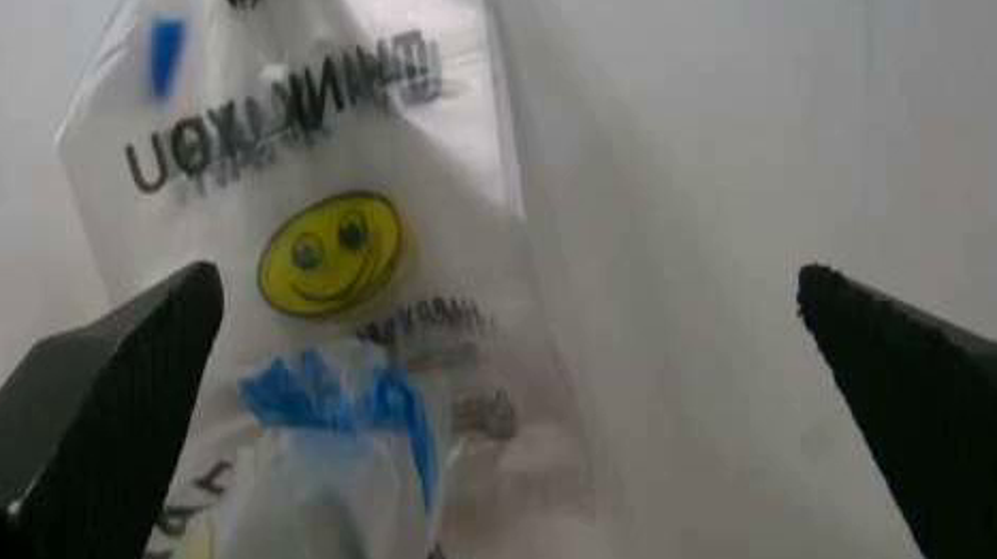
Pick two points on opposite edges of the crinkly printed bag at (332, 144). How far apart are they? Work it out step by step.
Real span: about 30.8 cm
Opposite edges: (76, 198), (506, 108)
Apparent span = sqrt((506 - 76)^2 + (198 - 108)^2) = 439 px
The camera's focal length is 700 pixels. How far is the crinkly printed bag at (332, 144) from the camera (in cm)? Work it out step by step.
Distance from the camera = focal length * real span / apparent span = 700 * 30.8 / 439 = 49.1 cm
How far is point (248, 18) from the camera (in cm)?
46.6
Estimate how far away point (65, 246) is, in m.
0.571
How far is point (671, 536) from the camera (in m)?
0.565
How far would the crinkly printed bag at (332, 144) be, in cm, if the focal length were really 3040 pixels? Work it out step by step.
Distance from the camera = focal length * real span / apparent span = 3040 * 30.8 / 439 = 213.3 cm
